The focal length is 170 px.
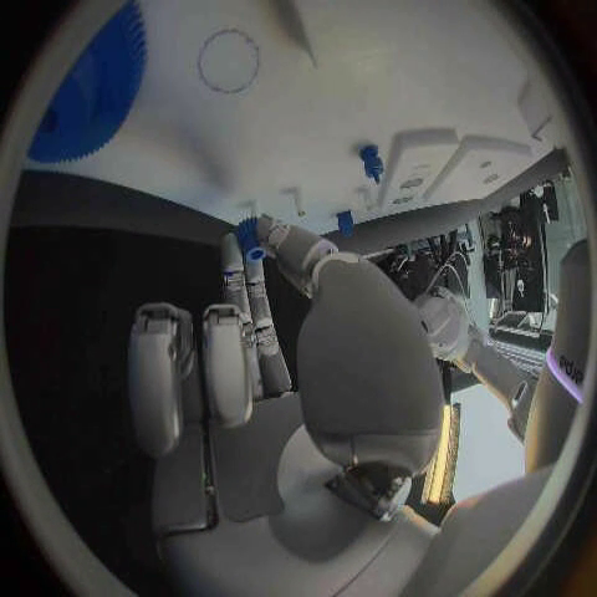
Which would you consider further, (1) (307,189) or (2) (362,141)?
(1) (307,189)

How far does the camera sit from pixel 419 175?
119 mm

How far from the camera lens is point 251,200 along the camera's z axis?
13.5 centimetres

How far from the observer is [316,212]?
7.44 inches

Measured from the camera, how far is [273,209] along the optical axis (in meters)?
0.161

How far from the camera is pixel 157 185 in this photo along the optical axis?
7.7 cm

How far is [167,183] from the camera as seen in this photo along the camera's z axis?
0.079m

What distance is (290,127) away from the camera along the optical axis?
2.88 inches

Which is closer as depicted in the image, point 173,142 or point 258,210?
point 173,142

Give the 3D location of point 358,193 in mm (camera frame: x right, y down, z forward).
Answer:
(69, -89, 157)

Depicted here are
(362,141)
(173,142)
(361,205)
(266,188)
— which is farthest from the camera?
(361,205)

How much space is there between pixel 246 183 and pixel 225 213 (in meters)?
0.041

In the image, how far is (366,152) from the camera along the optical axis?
0.095 m

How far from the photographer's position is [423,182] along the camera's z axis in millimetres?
130

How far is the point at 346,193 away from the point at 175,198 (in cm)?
15.4

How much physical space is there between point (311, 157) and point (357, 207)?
11.6 centimetres

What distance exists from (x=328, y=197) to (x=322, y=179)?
0.111 ft

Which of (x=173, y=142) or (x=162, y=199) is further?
(x=162, y=199)

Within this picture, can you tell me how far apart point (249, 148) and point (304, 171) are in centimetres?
4.7

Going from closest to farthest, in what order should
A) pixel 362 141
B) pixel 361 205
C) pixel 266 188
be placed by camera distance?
pixel 362 141 < pixel 266 188 < pixel 361 205

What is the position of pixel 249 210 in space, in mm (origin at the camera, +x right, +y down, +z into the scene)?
(-43, -68, 151)

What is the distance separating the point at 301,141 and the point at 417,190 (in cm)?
15.6

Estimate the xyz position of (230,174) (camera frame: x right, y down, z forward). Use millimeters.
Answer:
(-43, -67, 97)
